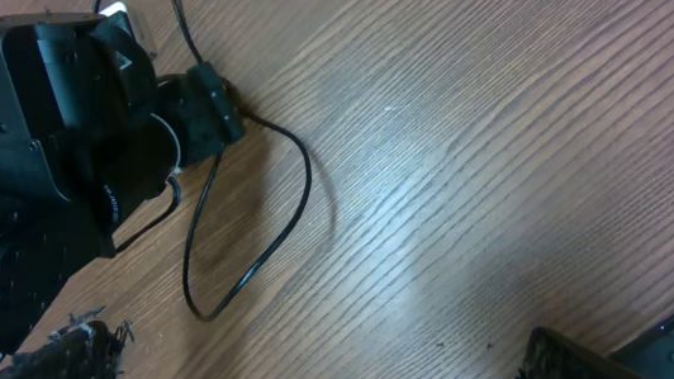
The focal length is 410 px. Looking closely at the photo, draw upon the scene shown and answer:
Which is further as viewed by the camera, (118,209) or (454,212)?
(454,212)

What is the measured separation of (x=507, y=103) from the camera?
1.137 ft

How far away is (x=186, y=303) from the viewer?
40.8cm

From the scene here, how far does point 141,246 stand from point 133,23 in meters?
0.249

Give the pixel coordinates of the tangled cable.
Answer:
(299,209)

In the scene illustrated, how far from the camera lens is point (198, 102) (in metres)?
0.318

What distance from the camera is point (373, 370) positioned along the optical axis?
0.356 meters

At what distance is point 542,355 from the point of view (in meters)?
0.088

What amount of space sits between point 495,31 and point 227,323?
14.25 inches

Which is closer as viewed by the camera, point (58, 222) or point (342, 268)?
point (58, 222)

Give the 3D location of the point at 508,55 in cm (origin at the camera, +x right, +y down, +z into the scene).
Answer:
(14.4, -11.3, 34.9)

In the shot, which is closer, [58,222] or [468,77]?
[58,222]

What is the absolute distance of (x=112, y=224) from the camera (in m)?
0.235

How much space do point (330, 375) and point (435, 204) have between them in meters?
0.179

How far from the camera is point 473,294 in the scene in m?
0.341

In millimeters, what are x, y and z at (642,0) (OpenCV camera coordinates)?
(240, -148, 327)

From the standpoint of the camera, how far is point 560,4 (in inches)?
13.47

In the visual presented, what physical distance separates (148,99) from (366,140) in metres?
0.187
